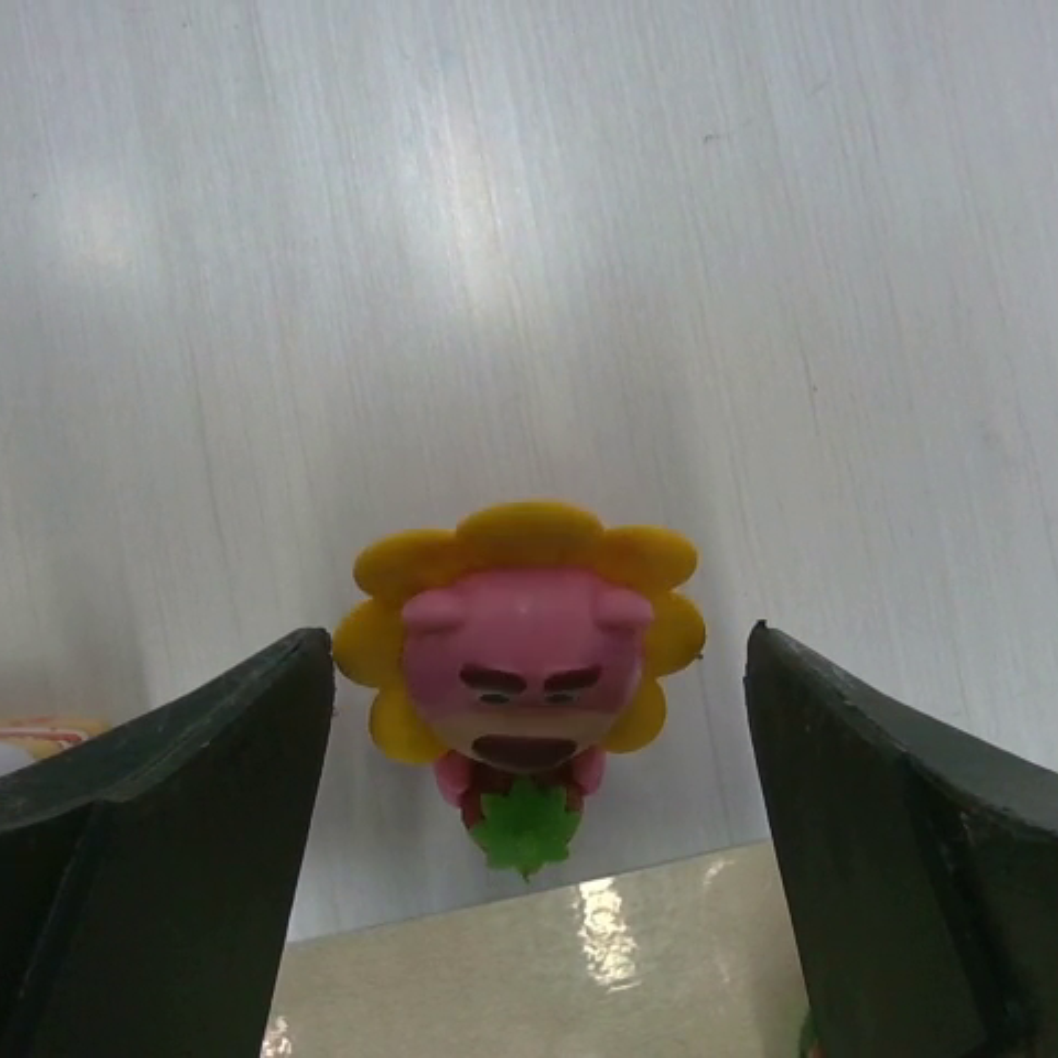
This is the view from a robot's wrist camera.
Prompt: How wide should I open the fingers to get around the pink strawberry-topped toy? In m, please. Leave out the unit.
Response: 0.057

